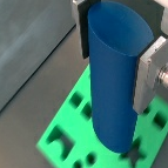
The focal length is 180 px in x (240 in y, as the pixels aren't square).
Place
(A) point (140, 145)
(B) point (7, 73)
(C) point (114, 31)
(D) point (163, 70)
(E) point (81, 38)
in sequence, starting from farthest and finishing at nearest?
1. (B) point (7, 73)
2. (A) point (140, 145)
3. (E) point (81, 38)
4. (C) point (114, 31)
5. (D) point (163, 70)

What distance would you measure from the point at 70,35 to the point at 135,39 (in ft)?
1.577

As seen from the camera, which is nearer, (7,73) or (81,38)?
(81,38)

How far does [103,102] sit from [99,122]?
24mm

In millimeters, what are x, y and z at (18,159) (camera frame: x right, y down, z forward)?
(-169, 147, 484)

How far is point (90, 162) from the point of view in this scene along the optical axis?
0.417 metres

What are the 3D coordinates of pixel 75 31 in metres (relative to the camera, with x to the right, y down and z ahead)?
(-0.024, -0.123, 0.595)

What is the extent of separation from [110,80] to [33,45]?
466 mm

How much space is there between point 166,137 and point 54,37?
0.386 meters

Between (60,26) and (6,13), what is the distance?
0.147 m

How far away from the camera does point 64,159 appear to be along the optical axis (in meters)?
0.422

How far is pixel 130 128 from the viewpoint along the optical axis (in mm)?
168

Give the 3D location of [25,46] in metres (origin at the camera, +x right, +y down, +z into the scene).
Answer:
(-0.166, -0.079, 0.556)

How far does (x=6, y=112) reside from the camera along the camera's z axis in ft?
1.787

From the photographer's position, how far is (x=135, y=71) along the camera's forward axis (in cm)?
12.6

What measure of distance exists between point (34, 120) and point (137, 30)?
43.1 centimetres

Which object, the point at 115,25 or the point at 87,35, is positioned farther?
the point at 87,35

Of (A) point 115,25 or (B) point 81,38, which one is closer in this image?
(A) point 115,25

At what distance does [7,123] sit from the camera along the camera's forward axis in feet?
1.738

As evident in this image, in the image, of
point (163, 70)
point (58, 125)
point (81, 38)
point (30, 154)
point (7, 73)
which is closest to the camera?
point (163, 70)

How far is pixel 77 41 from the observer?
0.580 metres

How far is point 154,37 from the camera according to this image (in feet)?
1.505

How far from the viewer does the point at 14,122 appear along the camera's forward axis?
526 millimetres
